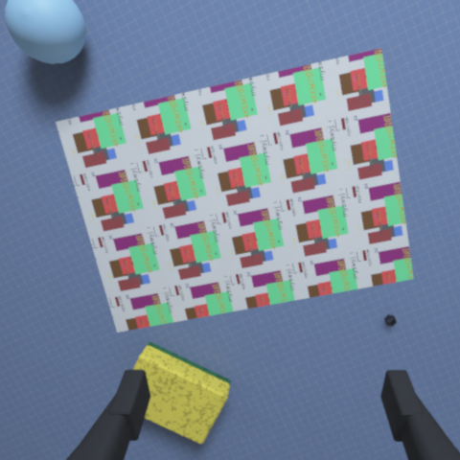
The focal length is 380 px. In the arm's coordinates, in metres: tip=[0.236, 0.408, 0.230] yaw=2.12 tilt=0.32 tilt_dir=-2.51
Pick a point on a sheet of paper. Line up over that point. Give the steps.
Sheet of paper: at (242, 193)
Spot straight below the gripper: (271, 242)
Gap right in the picture: about -0.027 m
Gap up in the picture: about 0.047 m
Picture right, in the arm's axes = (cos(yaw), sin(yaw)) = (cos(2.12), sin(2.12)) = (-0.522, 0.853)
Picture up, in the arm's axes = (-sin(yaw), cos(yaw)) = (-0.853, -0.522)
Move = gap right * picture right + gap up * picture up = -0.027 * (-0.522, 0.853) + 0.047 * (-0.853, -0.522) = (-0.026, -0.048) m
Goal = tip + move = (0.236, 0.408) + (-0.026, -0.048) = (0.210, 0.360) m
Length of the move = sqrt((-0.026)^2 + (-0.048)^2) = 0.055 m
Already lined up (within 0.02 m)? 0.055 >= 0.02, so no
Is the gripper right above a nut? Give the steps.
Nut: at (390, 323)
Spot straight below the gripper: (271, 242)
Gap right in the picture: about 0.116 m
Gap up in the picture: about -0.079 m
Picture right, in the arm's axes = (cos(yaw), sin(yaw)) = (cos(2.12), sin(2.12)) = (-0.522, 0.853)
Picture up, in the arm's axes = (-sin(yaw), cos(yaw)) = (-0.853, -0.522)
Move = gap right * picture right + gap up * picture up = 0.116 * (-0.522, 0.853) + (-0.079) * (-0.853, -0.522) = (0.007, 0.140) m
Goal = tip + move = (0.236, 0.408) + (0.007, 0.140) = (0.243, 0.548) m
Length of the move = sqrt(0.007^2 + 0.140^2) = 0.140 m
Lined up (within 0.02 m)? 0.140 >= 0.02, so no
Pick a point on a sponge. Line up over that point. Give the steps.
Sponge: at (182, 393)
Spot straight below the gripper: (271, 242)
Gap right in the picture: about -0.084 m
Gap up in the picture: about -0.141 m
Picture right, in the arm's axes = (cos(yaw), sin(yaw)) = (cos(2.12), sin(2.12)) = (-0.522, 0.853)
Picture up, in the arm's axes = (-sin(yaw), cos(yaw)) = (-0.853, -0.522)
Move = gap right * picture right + gap up * picture up = -0.084 * (-0.522, 0.853) + (-0.141) * (-0.853, -0.522) = (0.164, 0.002) m
Goal = tip + move = (0.236, 0.408) + (0.164, 0.002) = (0.400, 0.410) m
Length of the move = sqrt(0.164^2 + 0.002^2) = 0.164 m
Already lined up (within 0.02 m)? 0.164 >= 0.02, so no
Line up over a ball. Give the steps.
Ball: at (46, 29)
Spot straight below the gripper: (271, 242)
Gap right in the picture: about -0.168 m
Gap up in the picture: about 0.174 m
Picture right, in the arm's axes = (cos(yaw), sin(yaw)) = (cos(2.12), sin(2.12)) = (-0.522, 0.853)
Picture up, in the arm's axes = (-sin(yaw), cos(yaw)) = (-0.853, -0.522)
Move = gap right * picture right + gap up * picture up = -0.168 * (-0.522, 0.853) + 0.174 * (-0.853, -0.522) = (-0.061, -0.234) m
Goal = tip + move = (0.236, 0.408) + (-0.061, -0.234) = (0.175, 0.174) m
Length of the move = sqrt((-0.061)^2 + (-0.234)^2) = 0.242 m
Already lined up (within 0.02 m)? 0.242 >= 0.02, so no
